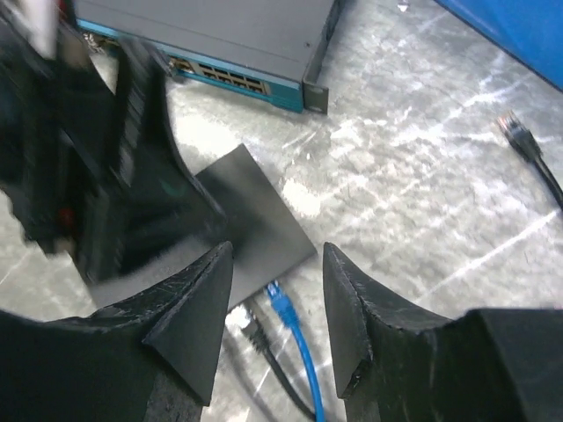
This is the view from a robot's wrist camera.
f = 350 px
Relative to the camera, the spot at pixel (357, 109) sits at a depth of twenty-nine centimetres.
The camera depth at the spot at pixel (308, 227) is twenty-seven centimetres.
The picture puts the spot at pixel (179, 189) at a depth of seventeen centimetres.
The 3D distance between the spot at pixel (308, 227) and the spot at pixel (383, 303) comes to nineteen centimetres.
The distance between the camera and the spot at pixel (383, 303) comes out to eight centimetres.
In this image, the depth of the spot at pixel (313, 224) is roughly twenty-seven centimetres.
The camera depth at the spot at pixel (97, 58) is thirty-two centimetres.
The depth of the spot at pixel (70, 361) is five centimetres.
